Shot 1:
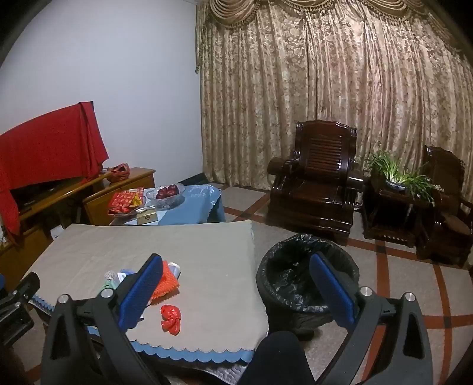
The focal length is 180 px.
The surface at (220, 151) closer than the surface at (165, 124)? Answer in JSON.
{"value": false}
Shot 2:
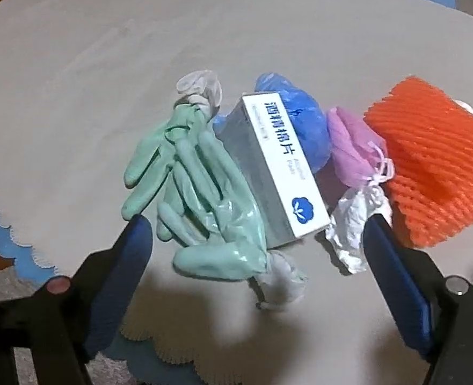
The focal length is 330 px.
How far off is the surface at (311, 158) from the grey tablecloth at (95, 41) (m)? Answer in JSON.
{"value_m": 0.38}
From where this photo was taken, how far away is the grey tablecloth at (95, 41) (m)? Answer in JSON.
{"value_m": 0.43}
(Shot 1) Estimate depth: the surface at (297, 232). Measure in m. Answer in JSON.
{"value_m": 1.62}
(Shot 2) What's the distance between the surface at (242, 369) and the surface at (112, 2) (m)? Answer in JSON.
{"value_m": 0.58}
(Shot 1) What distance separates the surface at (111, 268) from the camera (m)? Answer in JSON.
{"value_m": 0.59}
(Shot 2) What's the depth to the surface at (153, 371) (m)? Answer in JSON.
{"value_m": 0.22}
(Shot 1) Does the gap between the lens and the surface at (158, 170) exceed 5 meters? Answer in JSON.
{"value": false}
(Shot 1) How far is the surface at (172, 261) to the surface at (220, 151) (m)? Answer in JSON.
{"value_m": 2.36}
